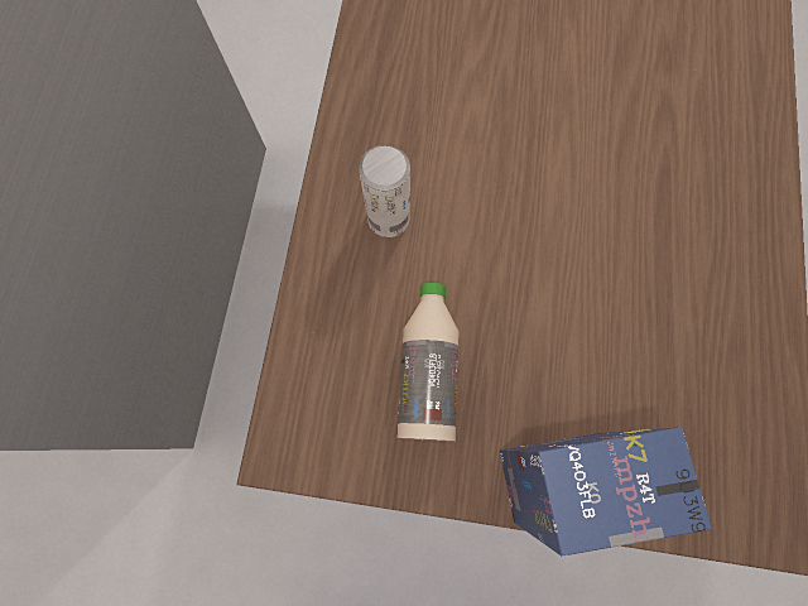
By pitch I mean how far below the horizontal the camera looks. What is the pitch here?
75 degrees
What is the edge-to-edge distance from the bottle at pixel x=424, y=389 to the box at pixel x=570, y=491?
5.3 cm
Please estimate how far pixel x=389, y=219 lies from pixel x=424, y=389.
19.8 cm
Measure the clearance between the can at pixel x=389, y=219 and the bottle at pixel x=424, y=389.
7.9 cm
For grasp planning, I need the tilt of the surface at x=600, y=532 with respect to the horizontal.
0 degrees
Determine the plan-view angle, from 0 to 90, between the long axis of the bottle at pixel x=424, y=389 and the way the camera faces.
4 degrees
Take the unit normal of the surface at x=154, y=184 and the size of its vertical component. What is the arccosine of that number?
90 degrees
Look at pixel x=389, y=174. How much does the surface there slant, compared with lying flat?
0 degrees
